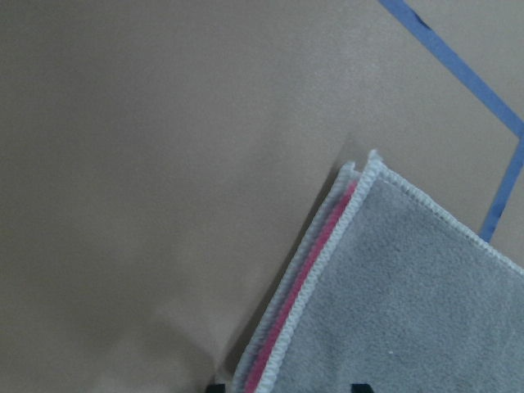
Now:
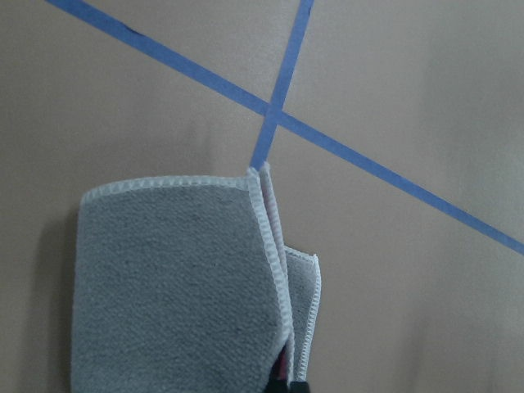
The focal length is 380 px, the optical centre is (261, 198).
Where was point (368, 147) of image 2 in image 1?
out of view
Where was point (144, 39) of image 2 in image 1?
[427, 34]
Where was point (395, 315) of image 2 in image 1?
out of view
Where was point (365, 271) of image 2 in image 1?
out of view
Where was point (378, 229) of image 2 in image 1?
out of view
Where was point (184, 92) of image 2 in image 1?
[452, 100]
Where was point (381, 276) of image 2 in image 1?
out of view
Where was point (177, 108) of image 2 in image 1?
[443, 116]
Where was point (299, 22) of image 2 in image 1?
out of view
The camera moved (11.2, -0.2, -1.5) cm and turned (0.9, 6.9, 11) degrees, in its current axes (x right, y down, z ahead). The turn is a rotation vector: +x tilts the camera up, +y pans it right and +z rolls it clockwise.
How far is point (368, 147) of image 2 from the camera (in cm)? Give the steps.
In image 1: out of view, so can't triangulate
Depth by eye: about 29.3 cm
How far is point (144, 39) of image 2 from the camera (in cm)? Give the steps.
In image 1: (427, 34)
Lens distortion: small
Without the rotation = (427, 34) rotated by (-0.9, -6.9, -11) degrees = (343, 24)
Parallax in x = 343 - 144 = 199 px
Pixels from centre = 343 - 261 = 82 px
Depth = (focal length * move right - pixels from centre * move ahead) / parallax = (380 * 11.2 - 82 * (-1.5)) / 199 = (4256 - (-123)) / 199 = 4379 / 199 = 22.0 cm
